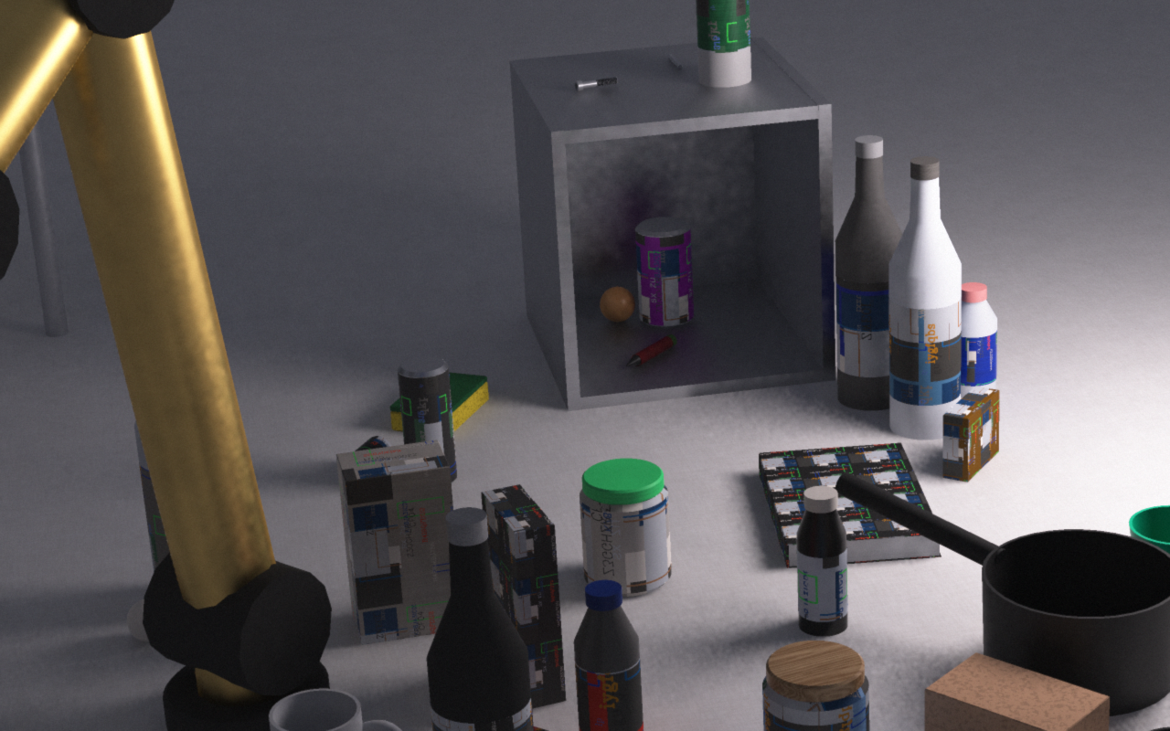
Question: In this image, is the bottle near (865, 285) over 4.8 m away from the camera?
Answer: no

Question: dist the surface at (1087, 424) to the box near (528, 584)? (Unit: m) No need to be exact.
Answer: approximately 0.8 m

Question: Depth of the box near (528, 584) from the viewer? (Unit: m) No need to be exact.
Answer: approximately 2.0 m

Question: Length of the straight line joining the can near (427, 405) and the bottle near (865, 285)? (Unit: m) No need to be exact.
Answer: approximately 0.5 m

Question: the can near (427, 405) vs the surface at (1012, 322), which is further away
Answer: the surface at (1012, 322)

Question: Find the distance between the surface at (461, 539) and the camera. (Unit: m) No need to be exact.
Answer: approximately 1.7 m

